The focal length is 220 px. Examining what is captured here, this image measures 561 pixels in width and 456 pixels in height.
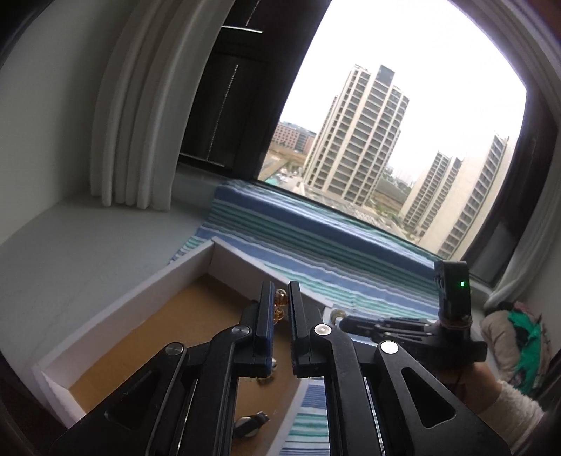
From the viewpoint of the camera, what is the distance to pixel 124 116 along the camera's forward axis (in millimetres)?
457

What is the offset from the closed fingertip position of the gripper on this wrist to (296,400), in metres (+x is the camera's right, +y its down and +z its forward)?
(0.024, 0.196, 0.100)

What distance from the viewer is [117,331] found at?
26.5 centimetres

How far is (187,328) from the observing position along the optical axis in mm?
366

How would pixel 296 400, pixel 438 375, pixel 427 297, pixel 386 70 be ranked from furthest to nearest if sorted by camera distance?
pixel 427 297 > pixel 386 70 > pixel 296 400 > pixel 438 375

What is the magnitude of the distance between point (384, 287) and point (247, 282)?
1.797ft

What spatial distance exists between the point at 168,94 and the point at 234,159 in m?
0.371

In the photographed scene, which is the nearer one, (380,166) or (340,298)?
(340,298)

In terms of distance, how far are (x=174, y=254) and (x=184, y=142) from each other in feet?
1.621

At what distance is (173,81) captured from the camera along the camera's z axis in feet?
1.509

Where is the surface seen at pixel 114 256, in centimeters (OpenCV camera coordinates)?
(-41.8, 6.0, 43.3)

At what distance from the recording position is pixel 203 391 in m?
0.049

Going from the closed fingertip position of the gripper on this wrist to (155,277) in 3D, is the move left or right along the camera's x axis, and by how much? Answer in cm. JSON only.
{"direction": "left", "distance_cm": 21.6}

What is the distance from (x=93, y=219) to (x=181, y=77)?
50.2cm

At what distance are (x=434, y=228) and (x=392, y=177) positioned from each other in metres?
0.396

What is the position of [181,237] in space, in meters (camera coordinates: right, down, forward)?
(-0.288, 0.016, 0.595)

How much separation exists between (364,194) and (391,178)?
0.462ft

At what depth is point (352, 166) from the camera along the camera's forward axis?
808mm

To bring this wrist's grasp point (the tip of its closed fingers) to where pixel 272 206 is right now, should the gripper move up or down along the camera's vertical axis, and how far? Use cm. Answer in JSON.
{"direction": "up", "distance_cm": 12.4}

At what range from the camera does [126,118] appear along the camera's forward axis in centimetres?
46.3

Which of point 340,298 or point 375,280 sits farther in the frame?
point 375,280

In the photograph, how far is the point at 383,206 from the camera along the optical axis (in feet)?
2.891

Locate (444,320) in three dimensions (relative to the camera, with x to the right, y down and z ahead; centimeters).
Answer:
(17.4, 9.3, 16.4)

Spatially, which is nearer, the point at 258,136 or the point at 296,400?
the point at 296,400

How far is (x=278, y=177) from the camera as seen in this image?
2.802 ft

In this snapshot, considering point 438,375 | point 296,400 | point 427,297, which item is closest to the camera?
point 438,375

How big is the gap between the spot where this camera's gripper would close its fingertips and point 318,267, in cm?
59.9
